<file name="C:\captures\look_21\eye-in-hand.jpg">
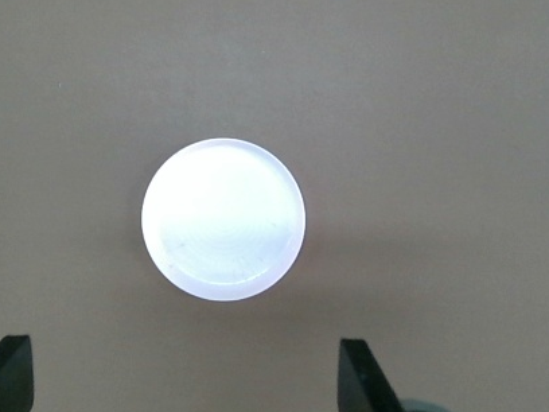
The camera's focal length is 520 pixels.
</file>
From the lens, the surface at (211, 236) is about twenty-four inches away.
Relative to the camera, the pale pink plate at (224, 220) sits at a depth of twenty-four inches.
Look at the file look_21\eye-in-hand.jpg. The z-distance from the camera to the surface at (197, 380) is twenty-five inches.
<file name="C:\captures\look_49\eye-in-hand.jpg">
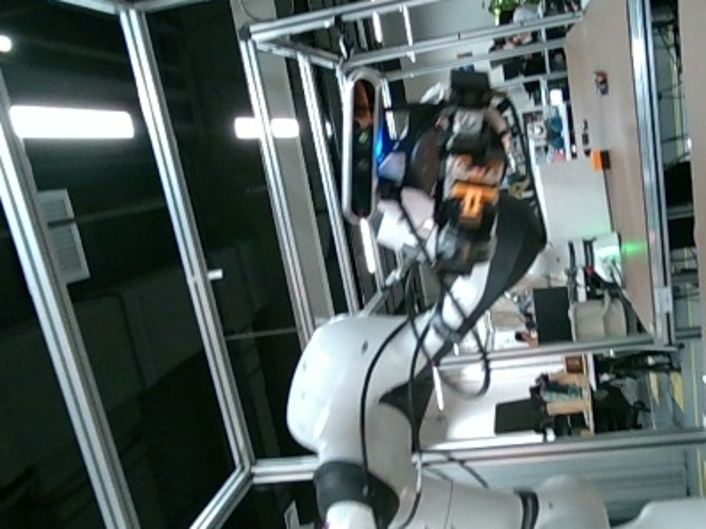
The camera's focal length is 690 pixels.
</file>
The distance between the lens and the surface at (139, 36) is sixty-three inches.
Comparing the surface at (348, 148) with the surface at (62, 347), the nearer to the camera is the surface at (348, 148).
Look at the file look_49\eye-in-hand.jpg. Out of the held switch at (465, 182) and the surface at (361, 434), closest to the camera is the held switch at (465, 182).
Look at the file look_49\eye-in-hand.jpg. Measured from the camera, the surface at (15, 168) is forty-five inches away.
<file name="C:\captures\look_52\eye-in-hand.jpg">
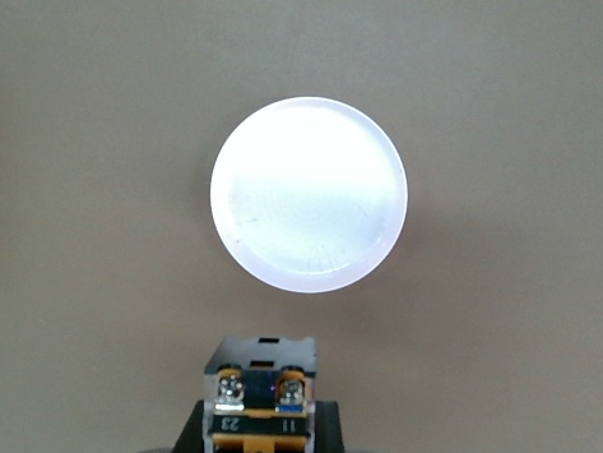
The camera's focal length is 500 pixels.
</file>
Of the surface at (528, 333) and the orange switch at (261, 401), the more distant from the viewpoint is the surface at (528, 333).
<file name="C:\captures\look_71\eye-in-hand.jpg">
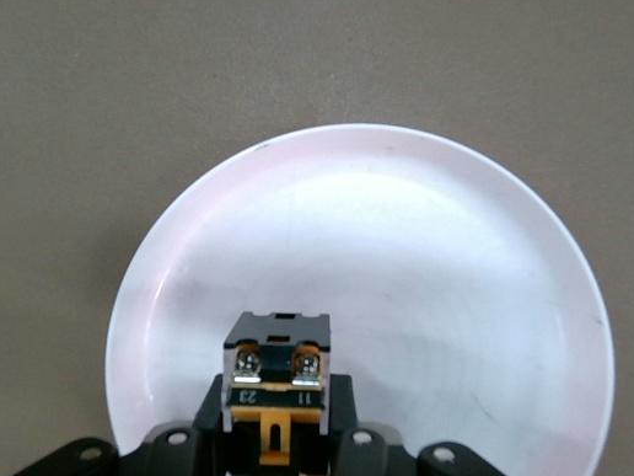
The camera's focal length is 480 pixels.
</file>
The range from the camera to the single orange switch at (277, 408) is five inches.
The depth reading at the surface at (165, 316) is seven inches.
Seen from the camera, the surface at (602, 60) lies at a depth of seven inches.
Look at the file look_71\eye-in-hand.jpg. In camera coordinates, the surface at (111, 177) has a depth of eight inches.
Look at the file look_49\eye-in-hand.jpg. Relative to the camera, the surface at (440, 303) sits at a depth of twenty-six inches.
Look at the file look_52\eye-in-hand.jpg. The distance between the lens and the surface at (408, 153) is eighteen inches.
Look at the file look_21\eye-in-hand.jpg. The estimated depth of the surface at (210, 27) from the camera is twenty-three inches.
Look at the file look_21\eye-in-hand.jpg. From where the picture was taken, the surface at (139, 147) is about twenty-three inches away.
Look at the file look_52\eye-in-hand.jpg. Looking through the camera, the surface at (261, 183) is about nineteen inches away.
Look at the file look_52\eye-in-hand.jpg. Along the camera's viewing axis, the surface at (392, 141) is eighteen inches out.
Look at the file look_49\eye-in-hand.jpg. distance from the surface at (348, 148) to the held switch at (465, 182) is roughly four inches
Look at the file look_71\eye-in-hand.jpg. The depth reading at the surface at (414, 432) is seven inches.
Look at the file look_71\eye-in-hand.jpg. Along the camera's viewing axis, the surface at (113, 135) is seven inches out.
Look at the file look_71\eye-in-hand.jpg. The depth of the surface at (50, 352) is eight inches.
